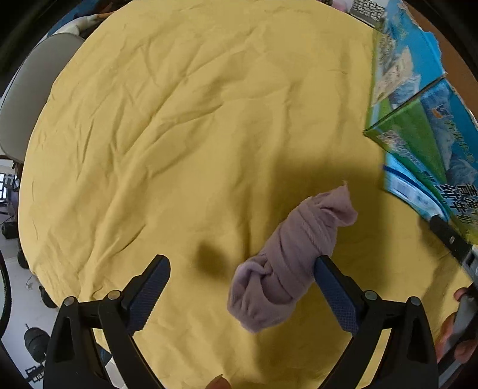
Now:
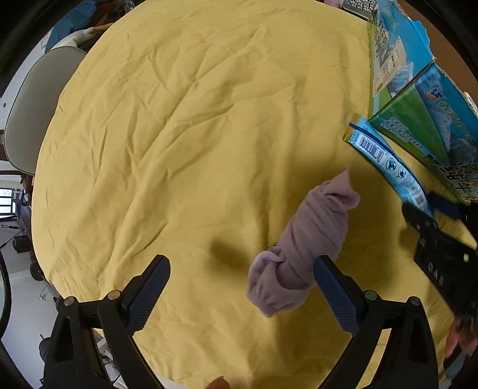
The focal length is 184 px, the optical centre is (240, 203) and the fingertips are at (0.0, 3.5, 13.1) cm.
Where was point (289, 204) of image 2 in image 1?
[273, 213]
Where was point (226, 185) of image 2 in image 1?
[208, 190]
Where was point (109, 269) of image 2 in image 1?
[89, 267]
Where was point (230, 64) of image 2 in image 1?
[223, 60]
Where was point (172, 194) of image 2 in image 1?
[152, 195]
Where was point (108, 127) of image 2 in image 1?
[95, 120]
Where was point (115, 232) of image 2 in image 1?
[95, 229]
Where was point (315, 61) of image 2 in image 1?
[314, 64]
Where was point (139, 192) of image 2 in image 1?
[120, 190]
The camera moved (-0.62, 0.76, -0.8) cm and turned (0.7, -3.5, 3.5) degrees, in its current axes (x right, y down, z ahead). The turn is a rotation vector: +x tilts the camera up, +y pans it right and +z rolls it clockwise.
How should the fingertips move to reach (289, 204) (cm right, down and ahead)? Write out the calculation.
Match in image 1: (273, 213)
Lens distortion: small
Corrected for the turn = (273, 213) rotated by (-0.7, 3.5, -3.5) degrees = (285, 213)
Parallax in y = 213 - 204 = 9 px, too small to triangulate
Estimated depth ≈ 15.7 cm
Right of the camera = (x - centre x) * depth / focal length = (289 - 240) * 15.7 / 184 = 4.2 cm
Down from the camera = (y - centre y) * depth / focal length = (204 - 203) * 15.7 / 184 = 0.1 cm
From the fingertips = (right, down, depth) - fingertips = (4.2, 0.1, 15.7) - (0.0, 3.5, 13.1) = (4.2, -3.4, 2.6) cm
Is that point where the fingertips would close? no
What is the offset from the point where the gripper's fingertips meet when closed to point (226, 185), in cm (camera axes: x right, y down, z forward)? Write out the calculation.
Match in image 1: (208, 190)
Lens distortion: small
Corrected for the turn = (208, 190) rotated by (-0.7, 3.5, -3.5) degrees = (219, 194)
Parallax in y = 194 - 185 = 9 px, too small to triangulate
Estimated depth ≈ 15.8 cm
Right of the camera = (x - centre x) * depth / focal length = (226 - 240) * 15.8 / 184 = -1.2 cm
Down from the camera = (y - centre y) * depth / focal length = (185 - 203) * 15.8 / 184 = -1.5 cm
From the fingertips = (right, down, depth) - fingertips = (-1.2, -1.5, 15.8) - (0.0, 3.5, 13.1) = (-1.2, -5.0, 2.7) cm
Is that point where the fingertips would close? no
